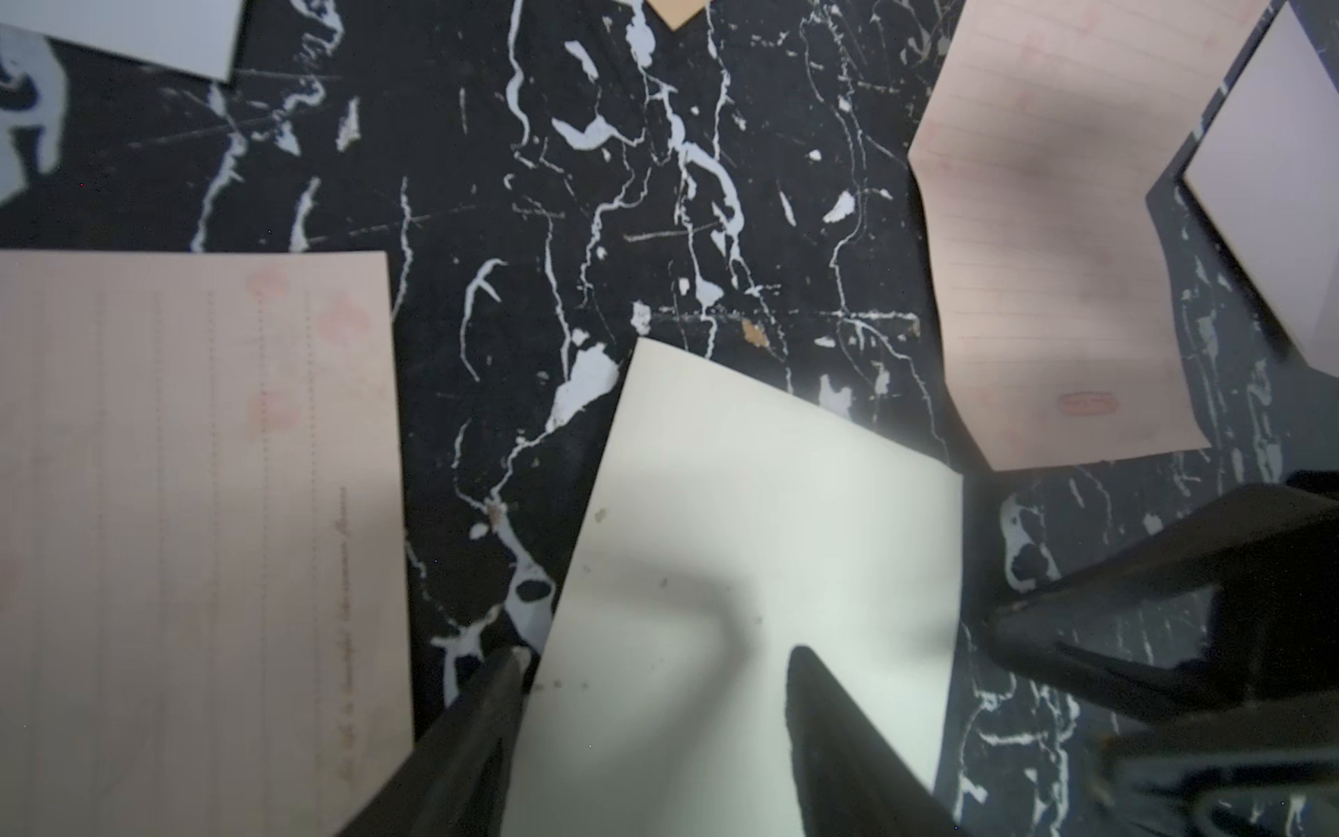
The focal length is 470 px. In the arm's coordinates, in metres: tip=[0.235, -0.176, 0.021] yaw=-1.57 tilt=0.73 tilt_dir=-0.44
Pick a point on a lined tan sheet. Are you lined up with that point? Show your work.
Lined tan sheet: pixel (206, 632)
Spot straight below the gripper: (637, 654)
Offset right in the image ≈ -0.080 m
Offset up in the image ≈ 0.011 m
Image right, in the arm's axes = (cos(yaw), sin(yaw)) = (cos(-1.57), sin(-1.57)) = (0.001, -1.000)
Image up, in the arm's axes = (-sin(yaw), cos(yaw)) = (1.000, 0.001)
Move = offset right × image right + offset up × image up = -0.080 × (0.001, -1.000) + 0.011 × (1.000, 0.001) = (0.011, 0.080) m
Target = tip + move = (0.235, -0.176) + (0.011, 0.080) = (0.246, -0.096) m
Length of the move = √(0.011² + 0.080²) = 0.081 m
Lined up (within 0.02 m)? 0.081 ≥ 0.02, so no
